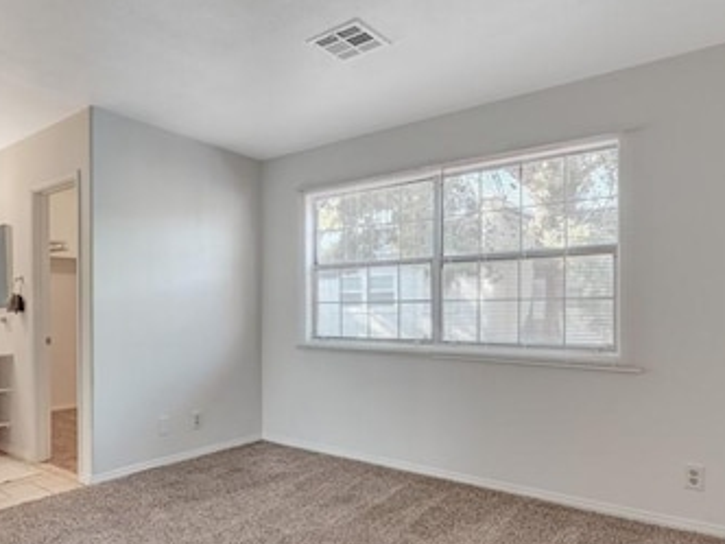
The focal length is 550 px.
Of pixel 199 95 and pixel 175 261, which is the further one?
pixel 175 261

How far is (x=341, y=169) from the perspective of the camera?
4.58m

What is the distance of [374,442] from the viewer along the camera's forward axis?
4243mm

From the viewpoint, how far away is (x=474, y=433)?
3830mm

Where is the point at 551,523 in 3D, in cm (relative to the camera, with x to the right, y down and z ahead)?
(99, 139, 319)

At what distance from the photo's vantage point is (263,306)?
496cm

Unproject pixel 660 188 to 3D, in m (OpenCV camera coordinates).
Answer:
(1.57, -0.43, 3.42)

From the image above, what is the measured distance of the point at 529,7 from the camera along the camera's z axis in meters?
2.76

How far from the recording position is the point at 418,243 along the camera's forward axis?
425 cm

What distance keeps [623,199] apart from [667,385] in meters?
1.06

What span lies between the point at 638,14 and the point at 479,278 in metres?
1.68

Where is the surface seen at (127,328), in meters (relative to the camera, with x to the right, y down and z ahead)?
(-1.70, 0.41, 3.71)

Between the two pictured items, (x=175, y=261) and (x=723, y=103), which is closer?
(x=723, y=103)

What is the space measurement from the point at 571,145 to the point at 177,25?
237cm

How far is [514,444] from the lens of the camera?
369 cm

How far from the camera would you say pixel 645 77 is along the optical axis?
3493mm

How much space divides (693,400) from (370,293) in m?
2.14

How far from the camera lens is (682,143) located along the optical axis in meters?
3.38

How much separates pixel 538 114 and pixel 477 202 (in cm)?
63

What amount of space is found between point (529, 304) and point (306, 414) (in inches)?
79.0
